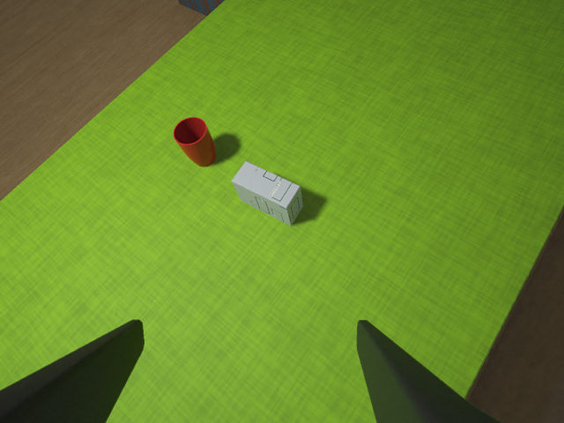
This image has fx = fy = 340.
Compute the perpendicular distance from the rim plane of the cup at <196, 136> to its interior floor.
6 centimetres.
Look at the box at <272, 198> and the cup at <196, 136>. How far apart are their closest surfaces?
7 centimetres.
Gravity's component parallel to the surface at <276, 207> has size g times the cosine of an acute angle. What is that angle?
1°.
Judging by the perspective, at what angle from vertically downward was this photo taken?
25°.
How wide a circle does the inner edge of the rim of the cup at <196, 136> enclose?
4 centimetres.
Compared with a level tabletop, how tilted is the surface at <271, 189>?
0°.
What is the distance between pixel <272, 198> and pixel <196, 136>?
17 centimetres.
